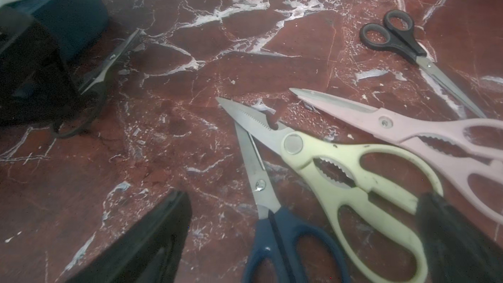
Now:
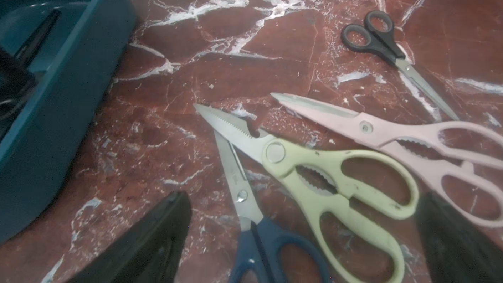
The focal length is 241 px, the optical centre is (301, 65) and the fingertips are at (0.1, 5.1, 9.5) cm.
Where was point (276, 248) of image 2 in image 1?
[293, 238]
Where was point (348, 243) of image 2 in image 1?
[367, 238]
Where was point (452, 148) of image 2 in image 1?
[479, 146]
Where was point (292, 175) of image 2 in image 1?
[310, 167]
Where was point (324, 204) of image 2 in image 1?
[342, 197]
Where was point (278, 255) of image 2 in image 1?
[295, 245]
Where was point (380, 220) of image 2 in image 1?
[401, 216]
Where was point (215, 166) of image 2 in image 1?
[235, 156]
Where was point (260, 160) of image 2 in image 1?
[278, 152]
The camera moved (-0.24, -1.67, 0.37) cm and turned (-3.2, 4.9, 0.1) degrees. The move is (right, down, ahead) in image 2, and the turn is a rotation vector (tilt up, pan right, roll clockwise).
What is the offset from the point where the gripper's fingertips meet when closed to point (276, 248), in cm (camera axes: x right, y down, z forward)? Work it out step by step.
Same point in image 1: (293, 238)
Lens distortion: small
Corrected for the turn = (293, 238) rotated by (3.2, -4.9, -0.1) degrees = (273, 219)
Shift in y = 219 - 248 = -29 px
Pixels from centre = 219 - 65 = 154 px
Depth = (focal length * move down - pixels from centre * move ahead) / shift = (241 * (-1.67) - 154 * 0.37) / (-29) = (-402.47 - 56.98) / (-29) = -459.45 / (-29) = 15.8 cm
Right of the camera: about -1.6 cm
Down from the camera: about 11.2 cm
From the fingertips = (right, down, depth) - fingertips = (-1.6, 11.2, 15.8) - (0.1, 5.1, 9.5) = (-1.7, 6.1, 6.3) cm
Would closing now pinch that exact spot? no
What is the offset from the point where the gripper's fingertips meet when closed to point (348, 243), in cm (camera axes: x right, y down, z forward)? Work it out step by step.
Same point in image 1: (367, 238)
Lens distortion: small
Corrected for the turn = (367, 238) rotated by (3.2, -4.9, -0.1) degrees = (344, 215)
Shift in y = 215 - 243 = -28 px
Pixels from centre = 215 - 65 = 150 px
Depth = (focal length * move down - pixels from centre * move ahead) / shift = (241 * (-1.67) - 150 * 0.37) / (-28) = (-402.47 - 55.5) / (-28) = -457.97 / (-28) = 16.4 cm
Right of the camera: about 3.2 cm
Down from the camera: about 11.3 cm
From the fingertips = (right, down, depth) - fingertips = (3.2, 11.3, 16.4) - (0.1, 5.1, 9.5) = (3.1, 6.2, 6.9) cm
Would closing now pinch that exact spot? no
